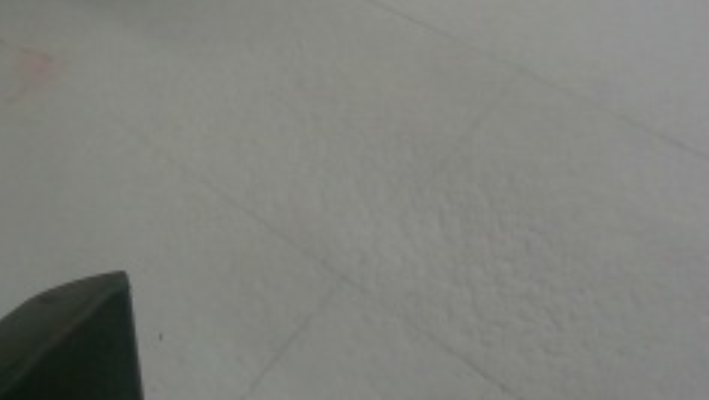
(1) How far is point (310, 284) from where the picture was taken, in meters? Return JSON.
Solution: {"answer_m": 0.192}
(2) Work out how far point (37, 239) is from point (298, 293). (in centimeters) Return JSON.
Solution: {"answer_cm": 9.1}
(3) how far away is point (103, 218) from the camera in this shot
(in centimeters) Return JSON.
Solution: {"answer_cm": 21.7}
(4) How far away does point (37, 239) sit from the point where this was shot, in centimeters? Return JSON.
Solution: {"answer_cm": 21.7}
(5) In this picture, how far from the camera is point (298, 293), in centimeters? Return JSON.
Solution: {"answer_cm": 19.1}
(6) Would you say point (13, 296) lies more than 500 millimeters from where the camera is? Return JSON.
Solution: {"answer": false}
